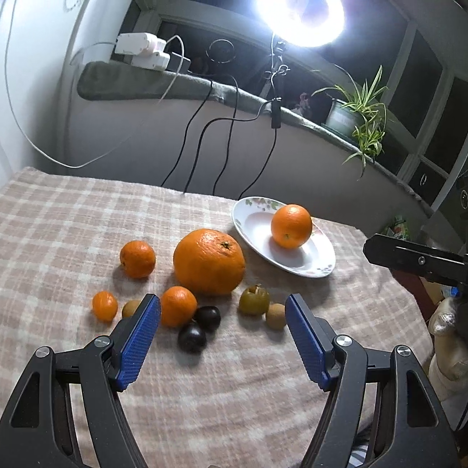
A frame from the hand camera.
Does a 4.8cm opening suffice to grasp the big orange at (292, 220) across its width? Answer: No.
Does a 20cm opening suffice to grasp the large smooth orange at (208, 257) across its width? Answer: Yes.
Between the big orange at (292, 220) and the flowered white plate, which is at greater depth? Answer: The flowered white plate.
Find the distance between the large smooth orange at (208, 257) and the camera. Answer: About 20.3cm.
